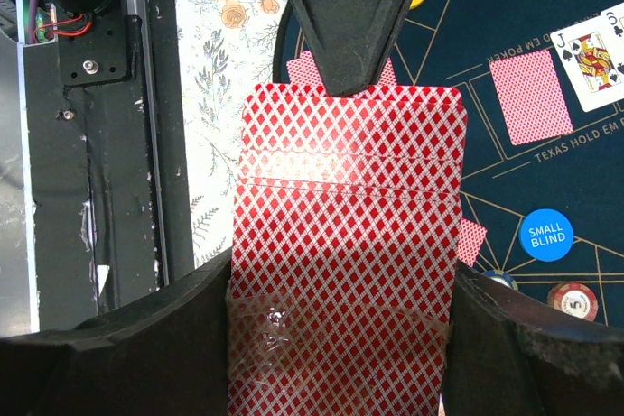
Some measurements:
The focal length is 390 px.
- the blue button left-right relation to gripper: right
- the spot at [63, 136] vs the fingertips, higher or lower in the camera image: higher
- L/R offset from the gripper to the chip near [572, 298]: right by 0.22 metres
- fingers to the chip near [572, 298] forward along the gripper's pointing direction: 0.08 metres
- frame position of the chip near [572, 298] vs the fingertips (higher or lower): lower
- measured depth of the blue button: 0.37 metres
